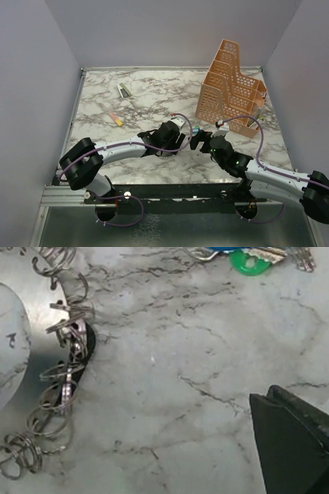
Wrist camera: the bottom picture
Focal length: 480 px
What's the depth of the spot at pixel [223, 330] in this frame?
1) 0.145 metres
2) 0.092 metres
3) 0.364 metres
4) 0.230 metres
4) 0.230 metres
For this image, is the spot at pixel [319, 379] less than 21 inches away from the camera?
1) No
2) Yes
2) Yes
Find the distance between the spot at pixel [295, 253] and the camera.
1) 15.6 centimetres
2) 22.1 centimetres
2) 22.1 centimetres
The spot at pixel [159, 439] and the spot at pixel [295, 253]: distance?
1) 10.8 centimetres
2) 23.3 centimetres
1) 10.8 centimetres
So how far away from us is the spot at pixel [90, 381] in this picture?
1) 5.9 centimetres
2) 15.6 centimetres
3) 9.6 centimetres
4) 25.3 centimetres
4) 25.3 centimetres
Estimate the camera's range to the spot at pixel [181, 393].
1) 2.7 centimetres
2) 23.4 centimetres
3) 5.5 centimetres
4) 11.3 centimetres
2) 23.4 centimetres
